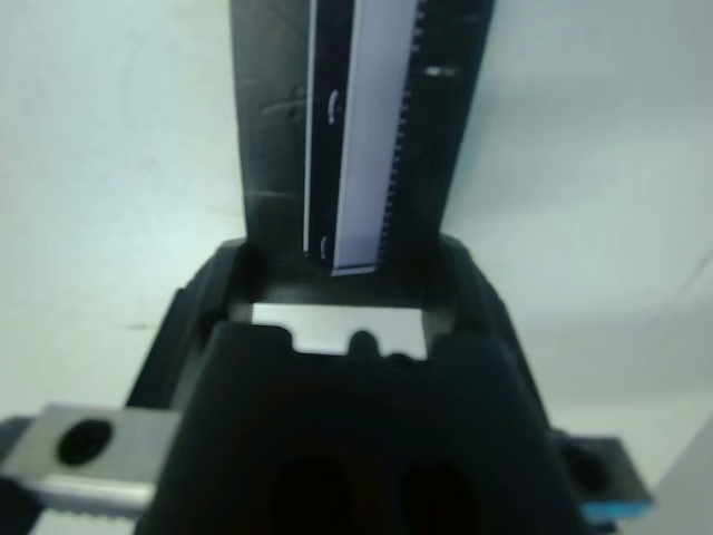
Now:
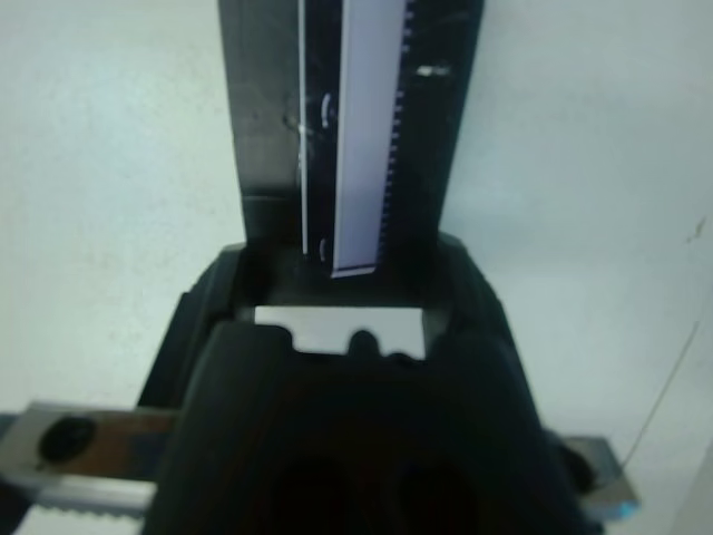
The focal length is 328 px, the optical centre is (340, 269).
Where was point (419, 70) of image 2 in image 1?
moved
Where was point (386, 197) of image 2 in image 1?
moved
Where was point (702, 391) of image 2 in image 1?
out of view
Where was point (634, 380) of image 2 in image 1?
out of view
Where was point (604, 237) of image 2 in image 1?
out of view
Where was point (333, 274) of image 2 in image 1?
moved
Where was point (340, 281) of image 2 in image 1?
moved
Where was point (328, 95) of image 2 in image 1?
moved
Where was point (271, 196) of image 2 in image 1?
moved
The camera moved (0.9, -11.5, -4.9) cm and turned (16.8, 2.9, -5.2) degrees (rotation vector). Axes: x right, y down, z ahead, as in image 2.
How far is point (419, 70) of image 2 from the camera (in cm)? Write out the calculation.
Match in image 1: it moved, so can't triangulate
Depth ~ 7.5 cm
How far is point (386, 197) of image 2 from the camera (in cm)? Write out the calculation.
Match in image 1: it moved, so can't triangulate
Depth ~ 9.0 cm
